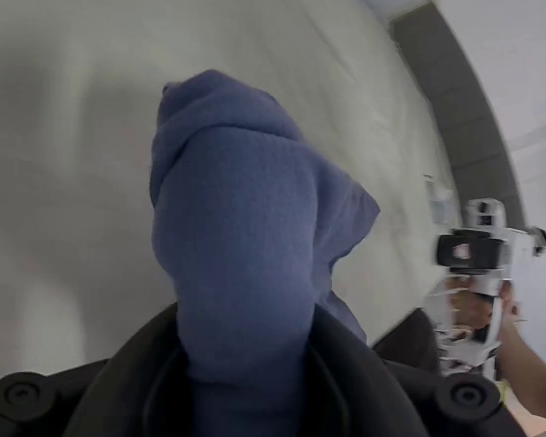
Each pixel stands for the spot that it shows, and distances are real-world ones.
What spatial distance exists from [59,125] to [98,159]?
0.030 m

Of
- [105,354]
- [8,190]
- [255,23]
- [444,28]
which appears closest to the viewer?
[8,190]

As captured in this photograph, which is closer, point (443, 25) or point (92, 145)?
point (92, 145)

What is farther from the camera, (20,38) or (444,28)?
(444,28)

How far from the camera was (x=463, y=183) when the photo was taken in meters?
0.993

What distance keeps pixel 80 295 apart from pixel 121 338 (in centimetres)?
3.5

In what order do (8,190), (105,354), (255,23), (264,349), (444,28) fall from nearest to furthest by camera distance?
(264,349) < (8,190) < (105,354) < (255,23) < (444,28)

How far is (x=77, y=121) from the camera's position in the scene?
4.99 inches

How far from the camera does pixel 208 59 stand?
0.729 ft

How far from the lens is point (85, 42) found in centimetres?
12.8

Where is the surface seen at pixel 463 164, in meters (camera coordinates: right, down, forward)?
(0.787, -0.180, 0.987)

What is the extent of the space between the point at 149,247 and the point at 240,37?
249 mm

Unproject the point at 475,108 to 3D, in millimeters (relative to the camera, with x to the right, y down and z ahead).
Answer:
(874, -413, 942)

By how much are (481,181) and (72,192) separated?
1.278 meters

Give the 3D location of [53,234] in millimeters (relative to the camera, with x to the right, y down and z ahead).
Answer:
(-109, 13, 115)

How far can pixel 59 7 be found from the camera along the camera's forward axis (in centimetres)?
10.9

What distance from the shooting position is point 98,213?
0.447 ft

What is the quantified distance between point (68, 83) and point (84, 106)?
0.018m

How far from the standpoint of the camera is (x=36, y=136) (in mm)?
107

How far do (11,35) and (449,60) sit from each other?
4.672 feet

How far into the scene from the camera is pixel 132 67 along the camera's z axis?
0.158 m

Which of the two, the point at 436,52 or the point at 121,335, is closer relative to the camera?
the point at 121,335

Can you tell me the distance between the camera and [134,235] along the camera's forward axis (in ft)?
0.506
